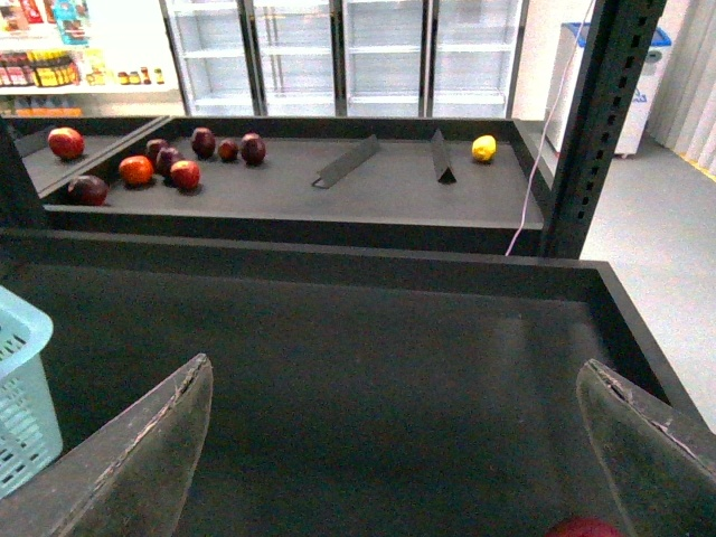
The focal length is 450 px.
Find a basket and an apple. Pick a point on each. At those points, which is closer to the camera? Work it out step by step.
Basket: at (30, 441), depth: about 43.4 cm
Apple: at (65, 142), depth: about 139.8 cm
Comparison: 43.4 < 139.8
Closer: basket
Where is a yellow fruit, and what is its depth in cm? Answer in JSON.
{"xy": [486, 144], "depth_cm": 130.0}
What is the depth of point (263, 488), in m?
0.500
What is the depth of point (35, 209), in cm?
91.0
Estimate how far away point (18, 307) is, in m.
0.425
